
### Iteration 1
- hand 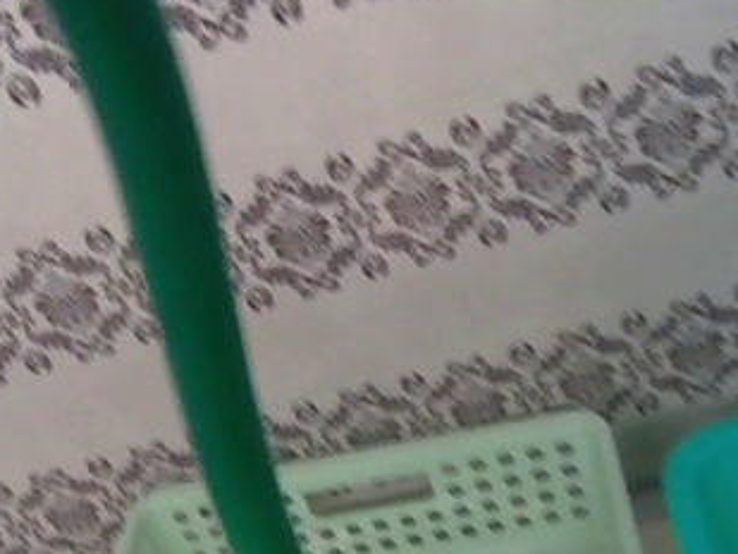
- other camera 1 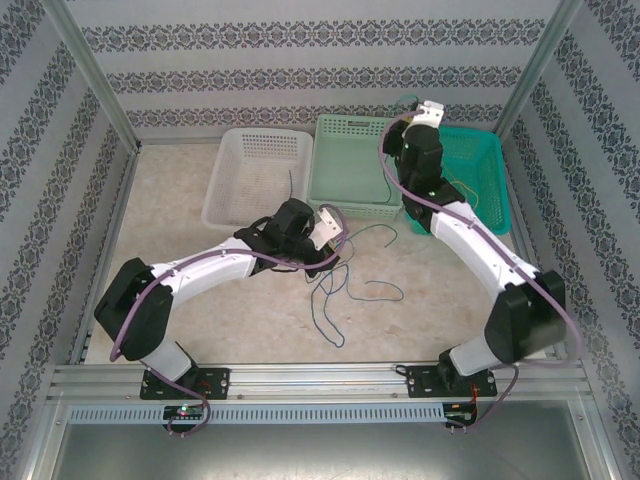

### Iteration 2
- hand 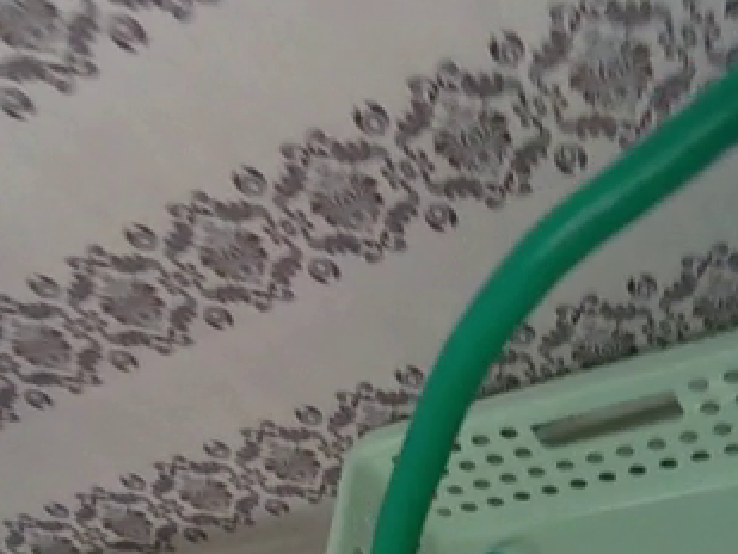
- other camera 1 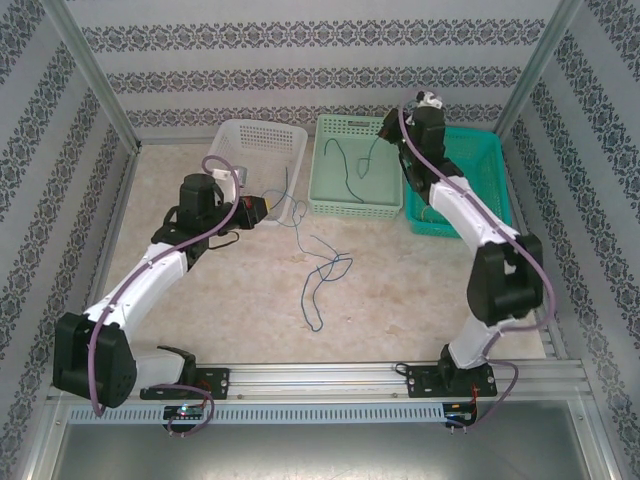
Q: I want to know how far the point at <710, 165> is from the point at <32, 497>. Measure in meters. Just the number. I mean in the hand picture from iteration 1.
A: 0.399
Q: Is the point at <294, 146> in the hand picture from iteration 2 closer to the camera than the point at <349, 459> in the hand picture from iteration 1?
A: yes
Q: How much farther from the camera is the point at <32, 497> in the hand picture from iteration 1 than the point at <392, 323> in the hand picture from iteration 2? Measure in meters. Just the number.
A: 0.085
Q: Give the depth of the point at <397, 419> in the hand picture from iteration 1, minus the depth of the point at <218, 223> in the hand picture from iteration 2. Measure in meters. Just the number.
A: 0.106
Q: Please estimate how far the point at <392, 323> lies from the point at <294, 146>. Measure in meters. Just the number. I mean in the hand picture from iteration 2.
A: 0.104
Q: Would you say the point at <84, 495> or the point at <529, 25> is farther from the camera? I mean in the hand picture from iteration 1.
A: point at <84, 495>
